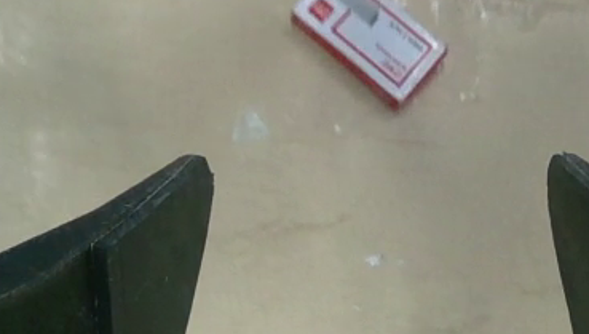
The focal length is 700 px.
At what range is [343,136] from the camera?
33.4 centimetres

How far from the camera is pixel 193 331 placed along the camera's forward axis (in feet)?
1.057

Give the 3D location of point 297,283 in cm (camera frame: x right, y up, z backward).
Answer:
(0.2, -5.2, -32.4)

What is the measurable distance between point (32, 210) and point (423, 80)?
7.39 inches

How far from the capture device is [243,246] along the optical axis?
327mm

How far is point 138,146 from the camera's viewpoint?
33.4 cm

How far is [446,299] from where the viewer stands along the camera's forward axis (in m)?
0.323

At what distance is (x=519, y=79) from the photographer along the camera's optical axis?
0.338 m

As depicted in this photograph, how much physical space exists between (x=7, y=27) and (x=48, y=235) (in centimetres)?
27.0

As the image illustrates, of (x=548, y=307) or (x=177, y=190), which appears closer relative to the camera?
(x=177, y=190)

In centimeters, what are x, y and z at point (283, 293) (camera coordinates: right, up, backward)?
(-0.4, -5.6, -32.4)

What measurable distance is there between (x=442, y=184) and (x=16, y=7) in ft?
0.725

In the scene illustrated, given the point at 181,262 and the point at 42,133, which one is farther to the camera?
the point at 42,133

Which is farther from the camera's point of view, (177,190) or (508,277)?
(508,277)

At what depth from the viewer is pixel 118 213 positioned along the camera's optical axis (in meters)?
0.113

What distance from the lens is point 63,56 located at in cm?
34.0

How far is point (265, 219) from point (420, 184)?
2.94 inches

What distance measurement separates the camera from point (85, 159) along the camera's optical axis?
0.333m

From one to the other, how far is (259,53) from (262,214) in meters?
0.078

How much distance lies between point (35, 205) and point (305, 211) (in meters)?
0.120

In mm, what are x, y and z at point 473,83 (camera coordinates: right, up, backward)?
(90, 41, -338)
